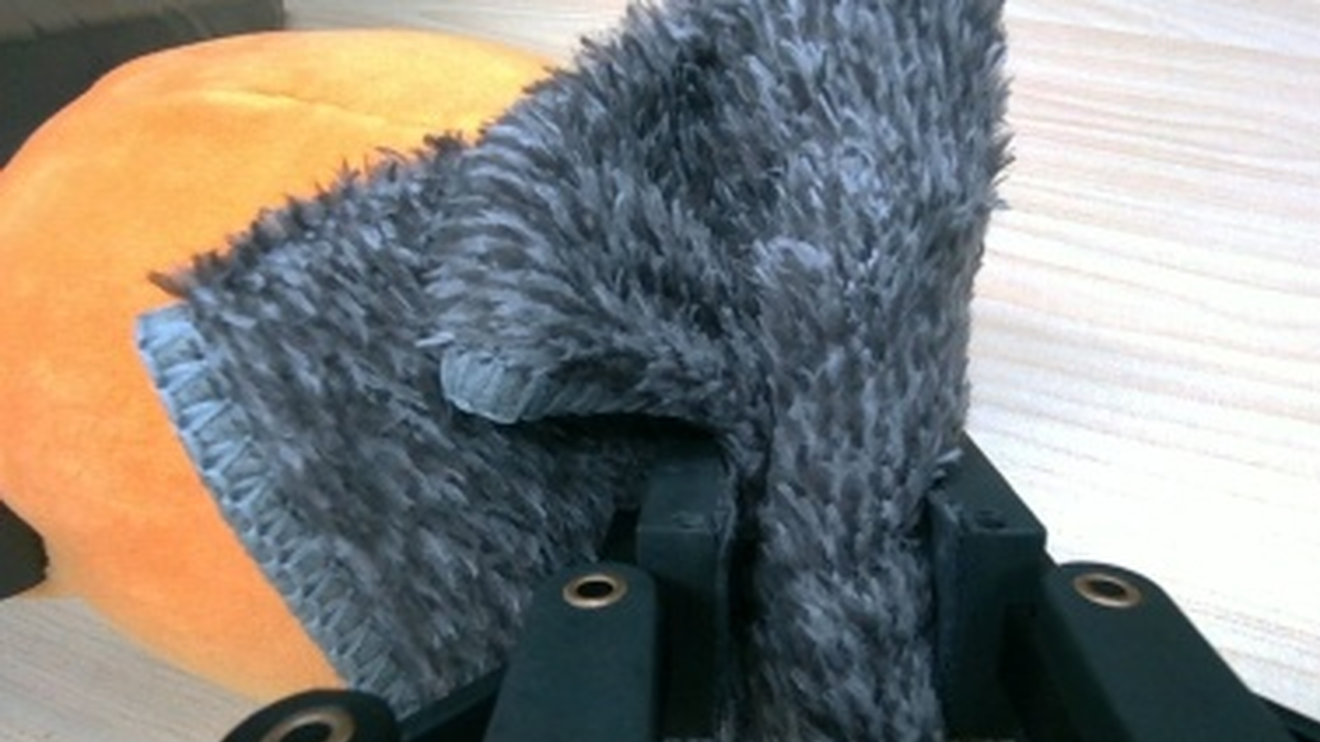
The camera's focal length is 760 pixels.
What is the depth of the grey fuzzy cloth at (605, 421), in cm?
8.8
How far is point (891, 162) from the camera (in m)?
0.09
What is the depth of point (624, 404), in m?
0.09
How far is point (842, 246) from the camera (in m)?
0.08
